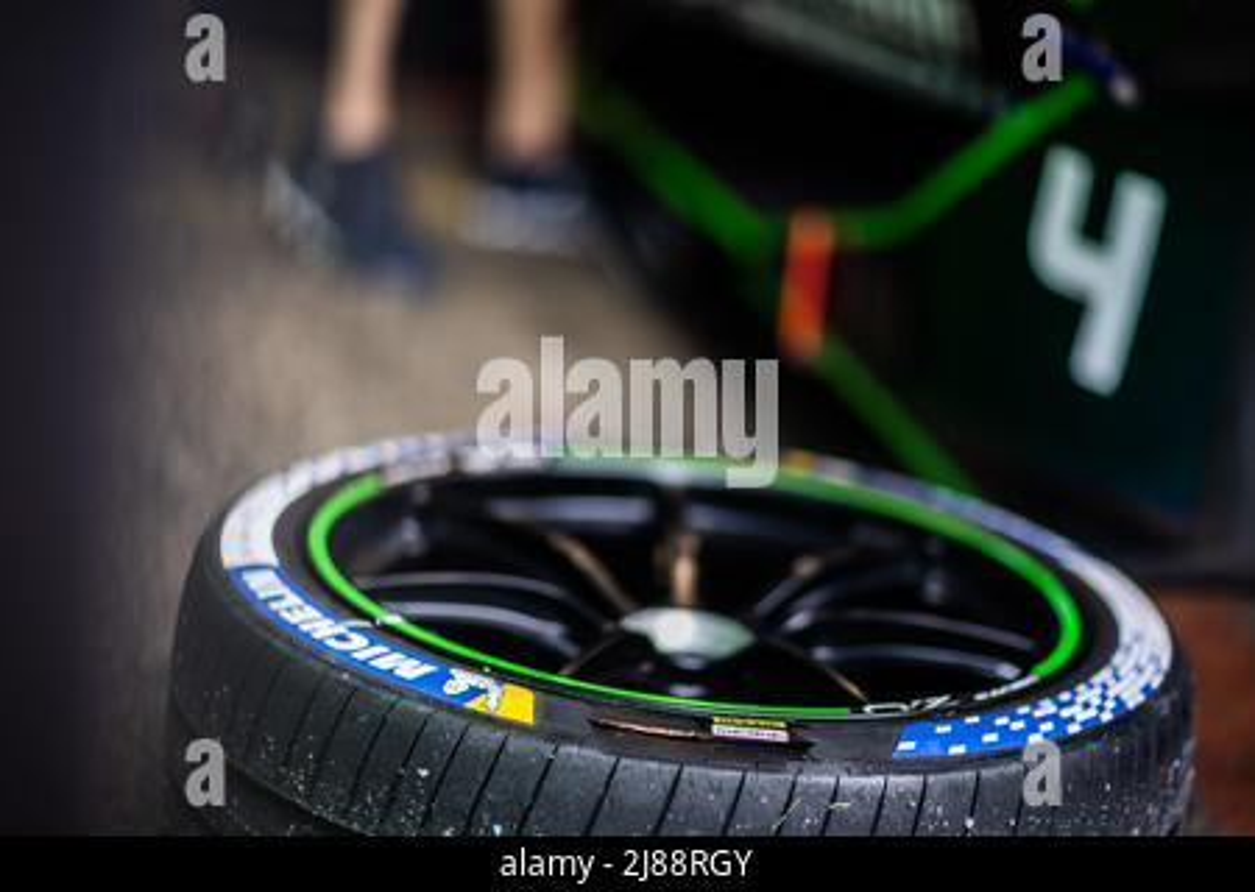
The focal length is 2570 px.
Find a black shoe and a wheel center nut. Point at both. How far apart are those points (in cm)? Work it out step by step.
Black shoe: at (350, 216), depth ≈ 332.2 cm
Wheel center nut: at (690, 634), depth ≈ 190.3 cm
Offset across the image ≈ 59.6 cm
Depth offset = 332.2 - 190.3 = 141.9 cm
Straight-line distance = sqrt(offset across the image^2 + depth offset^2) = sqrt(59.6^2 + 141.9^2) = 153.9 cm
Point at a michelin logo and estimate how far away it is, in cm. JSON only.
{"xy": [375, 648], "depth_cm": 172.6}
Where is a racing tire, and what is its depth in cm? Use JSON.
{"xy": [637, 756], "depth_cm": 164.5}
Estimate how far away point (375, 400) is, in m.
2.911
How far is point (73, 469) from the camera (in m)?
1.606
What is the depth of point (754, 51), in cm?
312.5
